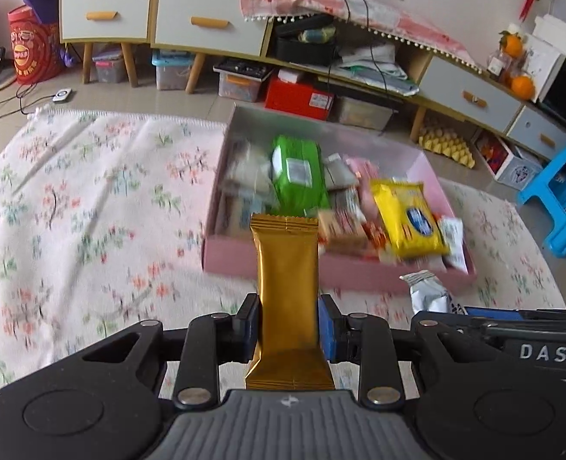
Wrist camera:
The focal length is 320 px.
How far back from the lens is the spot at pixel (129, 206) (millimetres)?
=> 271 mm
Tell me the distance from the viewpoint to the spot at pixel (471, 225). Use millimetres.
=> 385 mm
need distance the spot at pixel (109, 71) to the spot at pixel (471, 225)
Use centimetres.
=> 122 cm
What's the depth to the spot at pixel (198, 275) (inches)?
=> 10 in
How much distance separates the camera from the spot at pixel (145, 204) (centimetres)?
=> 28 cm
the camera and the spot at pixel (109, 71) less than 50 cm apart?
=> no
